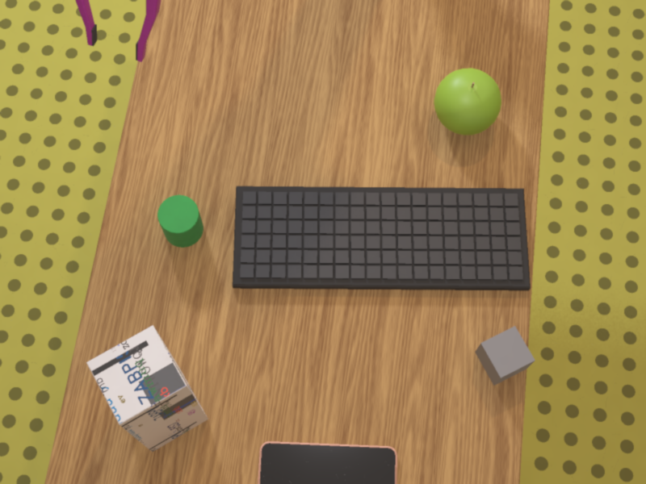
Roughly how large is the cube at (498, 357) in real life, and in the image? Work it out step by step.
Physical size ≈ 5.4 cm
Edge pixels: (484, 366), (525, 343)
Size in pixels = sqrt((525 - 484)^2 + (366 - 343)^2) = 47 px
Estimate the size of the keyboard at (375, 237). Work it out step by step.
Physical size ≈ 35.6 cm
Edge pixels: (234, 237), (527, 239)
Size in pixels = sqrt((527 - 234)^2 + (239 - 237)^2) = 293 px
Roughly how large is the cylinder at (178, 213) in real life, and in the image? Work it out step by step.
Physical size ≈ 6.7 cm
Edge pixels: (172, 196), (189, 246)
Size in pixels = sqrt((189 - 172)^2 + (246 - 196)^2) = 53 px
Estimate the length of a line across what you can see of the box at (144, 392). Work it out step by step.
Physical size ≈ 7.4 cm
Edge pixels: (112, 411), (181, 372)
Size in pixels = sqrt((181 - 112)^2 + (411 - 372)^2) = 79 px
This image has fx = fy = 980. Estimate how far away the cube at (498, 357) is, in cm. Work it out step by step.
Depth = focal length * physical size / size in pixels = 980 * 5.4 / 47 = 112.6 cm
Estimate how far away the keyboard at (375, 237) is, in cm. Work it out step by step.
Depth = focal length * physical size / size in pixels = 980 * 35.6 / 293 = 119.1 cm
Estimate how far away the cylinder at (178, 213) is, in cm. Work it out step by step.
Depth = focal length * physical size / size in pixels = 980 * 6.7 / 53 = 123.9 cm
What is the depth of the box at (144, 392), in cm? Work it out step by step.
Depth = focal length * physical size / size in pixels = 980 * 7.4 / 79 = 91.8 cm
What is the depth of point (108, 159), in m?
2.260
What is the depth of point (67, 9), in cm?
239.3
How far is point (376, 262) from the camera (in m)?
1.178
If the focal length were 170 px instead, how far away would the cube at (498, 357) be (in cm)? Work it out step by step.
Depth = focal length * physical size / size in pixels = 170 * 5.4 / 47 = 19.5 cm
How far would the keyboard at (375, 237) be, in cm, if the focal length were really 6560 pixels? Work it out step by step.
Depth = focal length * physical size / size in pixels = 6560 * 35.6 / 293 = 797.1 cm
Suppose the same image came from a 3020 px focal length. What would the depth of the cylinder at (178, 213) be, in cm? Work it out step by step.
Depth = focal length * physical size / size in pixels = 3020 * 6.7 / 53 = 381.8 cm
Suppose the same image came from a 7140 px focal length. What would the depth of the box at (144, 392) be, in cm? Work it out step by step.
Depth = focal length * physical size / size in pixels = 7140 * 7.4 / 79 = 668.8 cm
